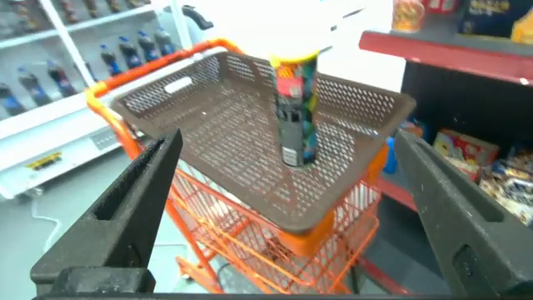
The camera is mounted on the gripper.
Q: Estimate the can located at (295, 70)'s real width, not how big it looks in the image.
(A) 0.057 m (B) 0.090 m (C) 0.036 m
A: (A) 0.057 m
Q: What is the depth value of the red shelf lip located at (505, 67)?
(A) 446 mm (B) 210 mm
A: (A) 446 mm
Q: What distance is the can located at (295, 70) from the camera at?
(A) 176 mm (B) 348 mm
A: (B) 348 mm
